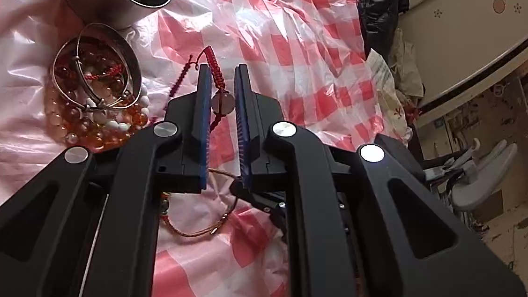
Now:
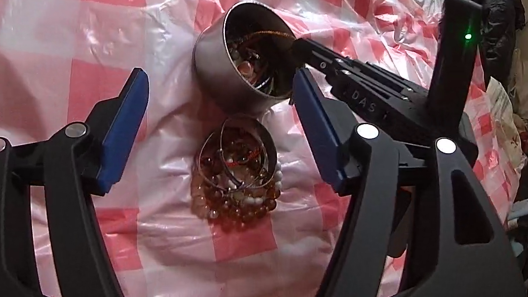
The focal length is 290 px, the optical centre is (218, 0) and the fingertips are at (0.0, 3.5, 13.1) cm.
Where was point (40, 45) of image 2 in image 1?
out of view
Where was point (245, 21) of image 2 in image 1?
out of view
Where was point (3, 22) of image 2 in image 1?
out of view
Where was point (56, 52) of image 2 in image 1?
out of view
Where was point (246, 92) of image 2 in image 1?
out of view
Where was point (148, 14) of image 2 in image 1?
out of view
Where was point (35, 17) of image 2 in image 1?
out of view
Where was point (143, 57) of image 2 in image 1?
out of view
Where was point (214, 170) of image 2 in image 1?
[70, 83]
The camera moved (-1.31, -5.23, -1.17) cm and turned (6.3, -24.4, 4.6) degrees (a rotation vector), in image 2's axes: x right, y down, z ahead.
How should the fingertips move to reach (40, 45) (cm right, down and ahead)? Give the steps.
Match in image 1: out of view, so can't triangulate
Estimated depth ≈ 17.2 cm
Right of the camera ≈ -12.3 cm
Down from the camera ≈ 3.1 cm
From the fingertips = (right, down, depth) − fingertips = (-12.3, 3.1, 17.2) − (0.0, 3.5, 13.1) = (-12.3, -0.4, 4.1) cm
Would closing now pinch that exact spot? no
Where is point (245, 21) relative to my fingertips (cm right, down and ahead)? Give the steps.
Match in image 1: out of view, so can't triangulate
Estimated depth ≈ 28.3 cm
Right of the camera = (x − centre x) × depth ÷ focal length = (245 − 218) × 28.3 ÷ 290 = 2.6 cm
Down from the camera = (y − centre y) × depth ÷ focal length = (21 − 0) × 28.3 ÷ 290 = 2.0 cm
From the fingertips = (right, down, depth) − fingertips = (2.6, 2.0, 28.3) − (0.0, 3.5, 13.1) = (2.6, -1.5, 15.2) cm
Would closing now pinch that exact spot? no
